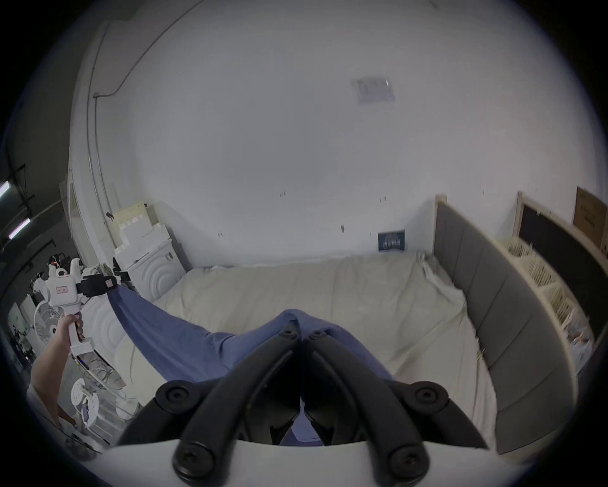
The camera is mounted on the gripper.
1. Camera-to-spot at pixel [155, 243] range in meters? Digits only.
1.298
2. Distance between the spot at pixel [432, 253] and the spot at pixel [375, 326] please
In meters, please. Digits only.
0.637
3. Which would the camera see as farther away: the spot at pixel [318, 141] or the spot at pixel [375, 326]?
spot at pixel [318, 141]
